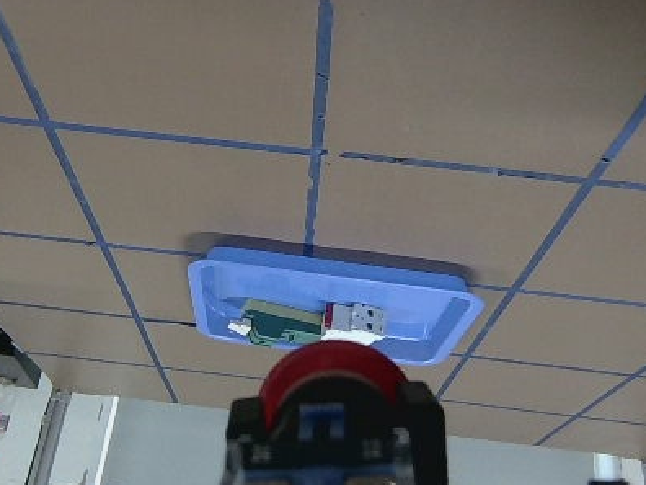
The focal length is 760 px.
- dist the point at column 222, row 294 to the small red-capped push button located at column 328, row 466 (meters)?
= 0.816
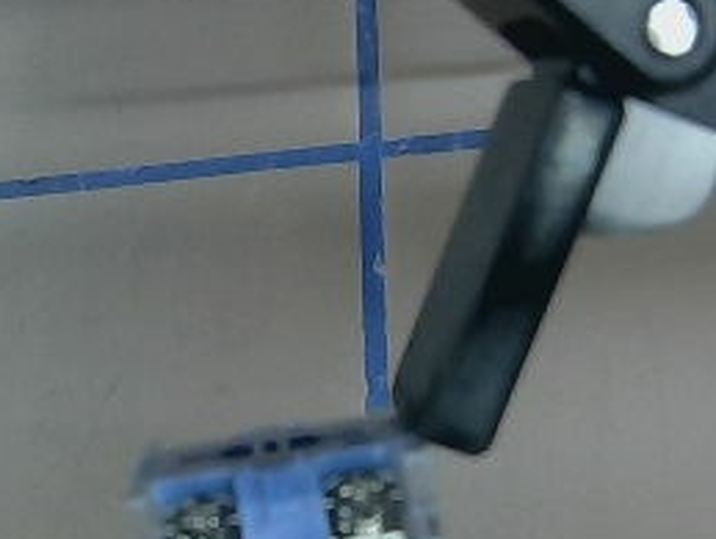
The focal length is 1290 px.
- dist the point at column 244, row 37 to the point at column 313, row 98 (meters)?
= 0.044
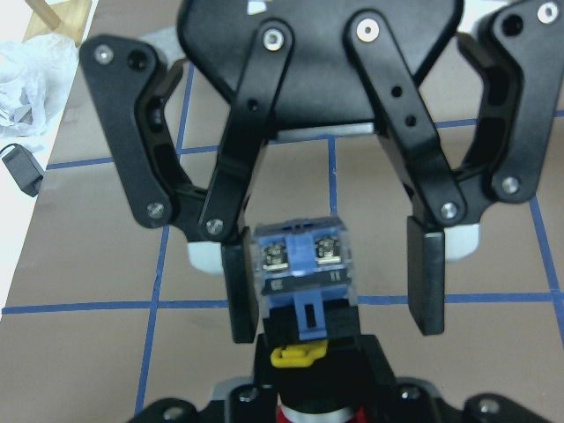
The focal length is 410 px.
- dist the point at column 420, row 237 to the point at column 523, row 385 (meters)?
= 0.383
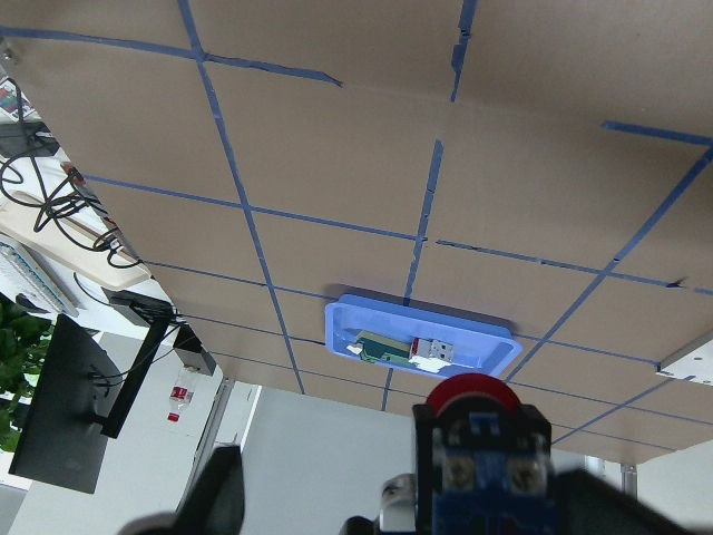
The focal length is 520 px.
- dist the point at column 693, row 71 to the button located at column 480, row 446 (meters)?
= 0.386
